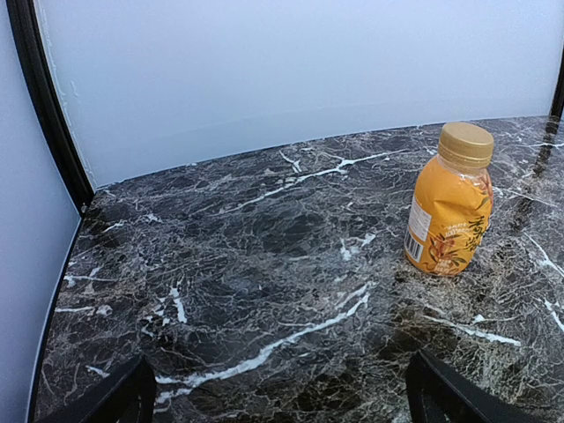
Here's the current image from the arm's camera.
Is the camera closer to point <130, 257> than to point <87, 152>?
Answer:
Yes.
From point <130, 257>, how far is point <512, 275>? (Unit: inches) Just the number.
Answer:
14.3
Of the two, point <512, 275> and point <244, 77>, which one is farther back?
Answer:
point <244, 77>
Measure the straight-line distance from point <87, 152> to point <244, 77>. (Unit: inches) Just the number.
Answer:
10.5
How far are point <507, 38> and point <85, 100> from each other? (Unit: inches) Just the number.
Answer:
32.2
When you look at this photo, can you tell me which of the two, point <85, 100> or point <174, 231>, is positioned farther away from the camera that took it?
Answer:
point <85, 100>
